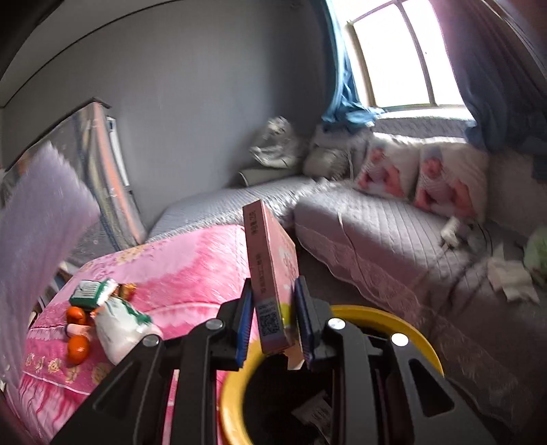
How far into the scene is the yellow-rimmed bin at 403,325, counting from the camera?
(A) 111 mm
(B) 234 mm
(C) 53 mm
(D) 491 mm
(B) 234 mm
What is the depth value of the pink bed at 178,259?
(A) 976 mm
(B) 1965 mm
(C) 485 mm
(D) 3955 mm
(C) 485 mm
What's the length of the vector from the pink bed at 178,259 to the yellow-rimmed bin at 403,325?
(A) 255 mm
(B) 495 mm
(B) 495 mm
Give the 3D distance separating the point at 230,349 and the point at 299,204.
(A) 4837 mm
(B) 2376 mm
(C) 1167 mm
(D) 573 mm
(C) 1167 mm
